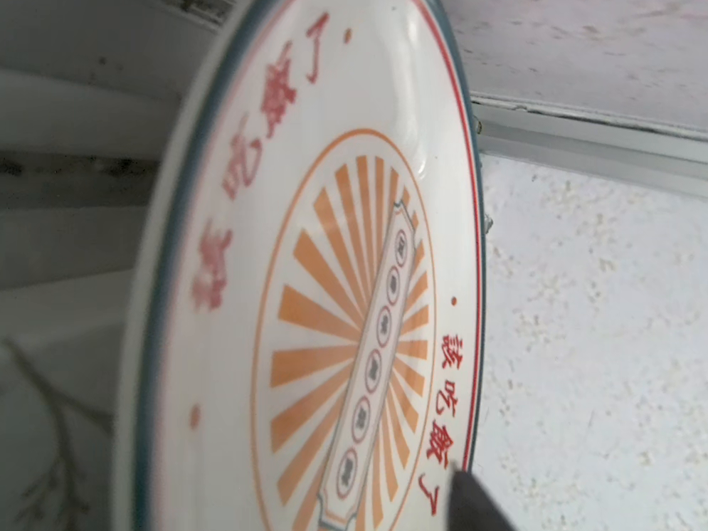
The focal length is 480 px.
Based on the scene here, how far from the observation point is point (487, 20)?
6.26 inches

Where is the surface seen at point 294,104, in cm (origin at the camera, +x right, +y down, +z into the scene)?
(-1.1, -2.6, 7.9)

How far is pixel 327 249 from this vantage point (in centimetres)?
10.3

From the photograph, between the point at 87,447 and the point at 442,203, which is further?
the point at 442,203

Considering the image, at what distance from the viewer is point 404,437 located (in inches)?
6.47

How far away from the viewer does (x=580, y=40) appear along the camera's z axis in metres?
0.160

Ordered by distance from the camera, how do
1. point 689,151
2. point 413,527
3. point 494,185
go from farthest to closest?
1. point 494,185
2. point 689,151
3. point 413,527

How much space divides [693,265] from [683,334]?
0.043 meters

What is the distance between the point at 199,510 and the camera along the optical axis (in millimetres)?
70

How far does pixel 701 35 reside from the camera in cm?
13.3

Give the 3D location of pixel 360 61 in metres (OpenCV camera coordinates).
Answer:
(0.001, -0.041, 0.099)

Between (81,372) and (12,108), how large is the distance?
3.5cm

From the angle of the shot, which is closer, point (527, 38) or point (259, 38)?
point (259, 38)

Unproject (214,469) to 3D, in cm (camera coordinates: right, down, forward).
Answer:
(-2.1, 2.8, 7.3)

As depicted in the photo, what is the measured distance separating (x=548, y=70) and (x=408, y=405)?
14.5 cm

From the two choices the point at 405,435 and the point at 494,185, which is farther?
the point at 494,185

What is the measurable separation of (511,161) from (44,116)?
1.119 feet

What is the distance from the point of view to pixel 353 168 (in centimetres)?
10.7

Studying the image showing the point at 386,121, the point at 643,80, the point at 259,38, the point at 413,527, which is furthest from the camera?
the point at 643,80

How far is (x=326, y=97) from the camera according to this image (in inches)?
3.54

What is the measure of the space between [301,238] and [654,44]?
0.133m

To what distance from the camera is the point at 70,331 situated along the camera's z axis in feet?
0.204

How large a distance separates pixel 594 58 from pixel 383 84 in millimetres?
108
